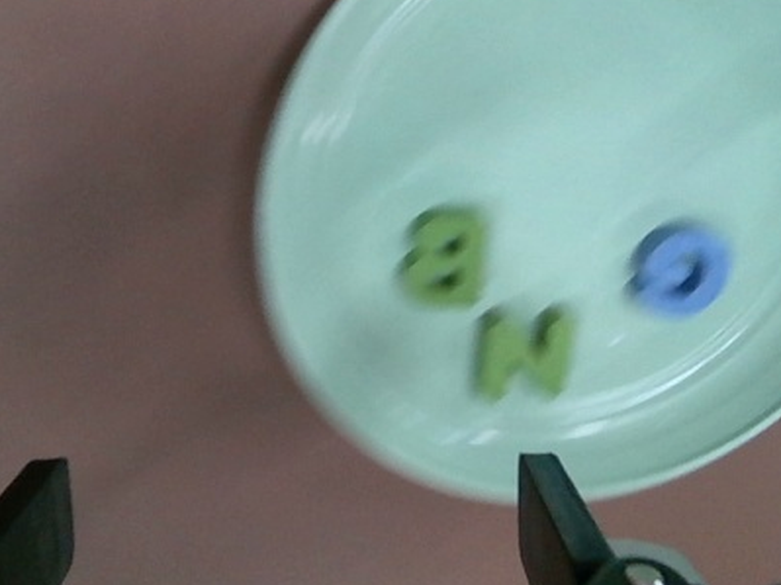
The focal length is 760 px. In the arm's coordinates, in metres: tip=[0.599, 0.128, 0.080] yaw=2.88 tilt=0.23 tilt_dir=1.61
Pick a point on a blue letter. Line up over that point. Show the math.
Blue letter: at (680, 269)
Spot straight below the gripper: (291, 336)
Gap right in the picture ≈ 0.126 m
Gap up in the picture ≈ 0.006 m
Picture right, in the arm's axes = (cos(yaw), sin(yaw)) = (cos(2.88), sin(2.88)) = (-0.966, 0.259)
Picture up, in the arm's axes = (-sin(yaw), cos(yaw)) = (-0.259, -0.966)
Move = gap right × picture right + gap up × picture up = 0.126 × (-0.966, 0.259) + 0.006 × (-0.259, -0.966) = (-0.123, 0.027) m
Goal = tip + move = (0.599, 0.128) + (-0.123, 0.027) = (0.476, 0.155) m
Length of the move = √((-0.123)² + 0.027²) = 0.126 m
Already lined up (within 0.02 m)? 0.126 ≥ 0.02, so no
